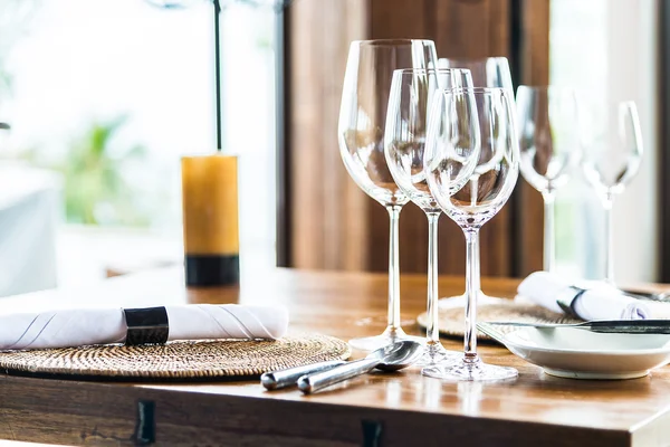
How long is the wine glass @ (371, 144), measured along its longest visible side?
0.25 metres.
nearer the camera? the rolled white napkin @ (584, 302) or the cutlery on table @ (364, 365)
The cutlery on table.
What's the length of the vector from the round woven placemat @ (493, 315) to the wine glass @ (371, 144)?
0.24 metres.
